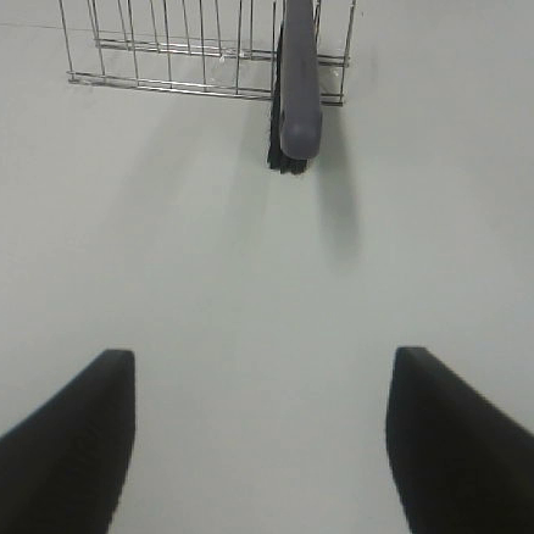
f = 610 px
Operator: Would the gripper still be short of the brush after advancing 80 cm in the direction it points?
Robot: nope
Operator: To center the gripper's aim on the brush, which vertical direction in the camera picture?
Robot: up
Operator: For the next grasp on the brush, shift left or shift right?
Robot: right
